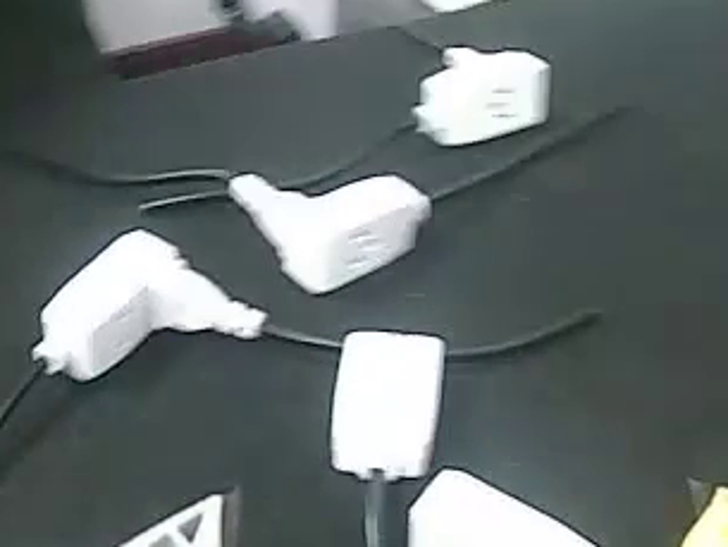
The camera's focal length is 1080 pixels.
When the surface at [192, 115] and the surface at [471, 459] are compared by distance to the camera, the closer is the surface at [471, 459].
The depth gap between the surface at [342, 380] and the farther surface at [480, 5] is 21.1 centimetres.
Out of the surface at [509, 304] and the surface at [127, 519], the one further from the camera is the surface at [509, 304].
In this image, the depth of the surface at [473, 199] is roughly 43.1 centimetres.
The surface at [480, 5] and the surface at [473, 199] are 15.4 centimetres apart.
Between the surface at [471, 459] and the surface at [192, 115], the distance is 21.3 centimetres.
